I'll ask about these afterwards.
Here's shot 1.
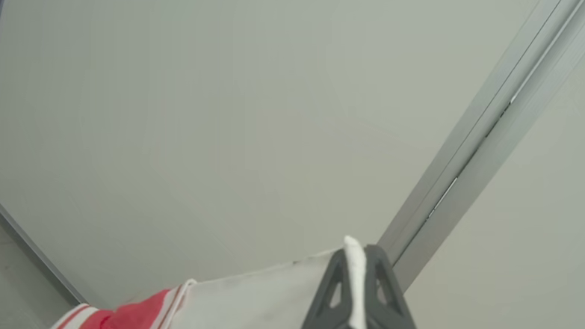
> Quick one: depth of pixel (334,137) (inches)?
20.6 in
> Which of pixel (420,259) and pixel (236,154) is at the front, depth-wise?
pixel (420,259)
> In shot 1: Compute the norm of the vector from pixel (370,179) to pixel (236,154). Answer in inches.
9.0 in
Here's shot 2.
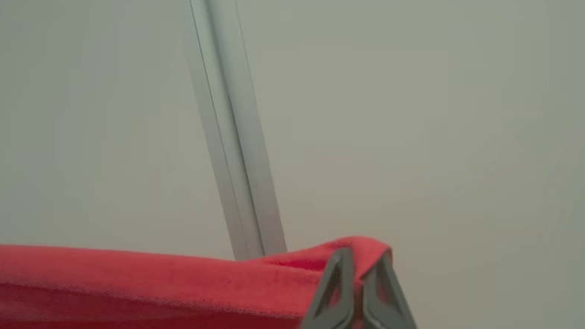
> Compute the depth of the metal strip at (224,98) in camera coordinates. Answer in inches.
18.7 in
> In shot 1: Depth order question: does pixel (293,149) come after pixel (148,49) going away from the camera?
no
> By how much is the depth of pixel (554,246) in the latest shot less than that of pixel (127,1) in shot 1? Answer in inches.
14.9 in
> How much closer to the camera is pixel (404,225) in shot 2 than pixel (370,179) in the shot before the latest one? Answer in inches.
3.2 in
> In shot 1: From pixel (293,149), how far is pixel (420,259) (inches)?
9.4 in
